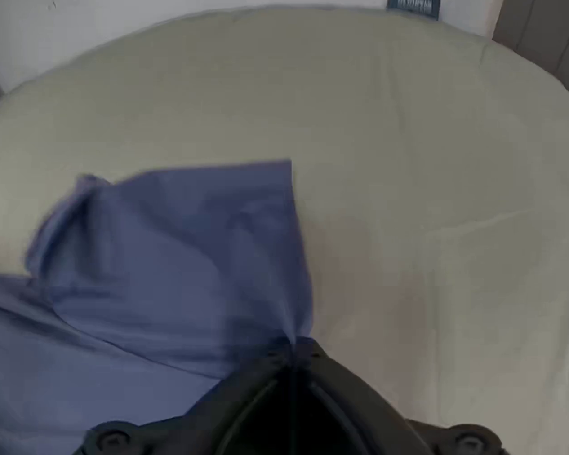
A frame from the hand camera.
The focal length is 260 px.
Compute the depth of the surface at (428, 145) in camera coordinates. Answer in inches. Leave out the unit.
6.8
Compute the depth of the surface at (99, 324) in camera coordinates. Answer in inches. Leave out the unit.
5.9
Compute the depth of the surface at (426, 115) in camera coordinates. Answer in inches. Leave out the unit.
7.7
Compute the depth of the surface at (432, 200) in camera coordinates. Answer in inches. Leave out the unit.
5.8
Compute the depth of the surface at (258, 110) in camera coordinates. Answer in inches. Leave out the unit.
8.2
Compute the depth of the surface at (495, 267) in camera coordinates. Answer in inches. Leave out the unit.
4.7
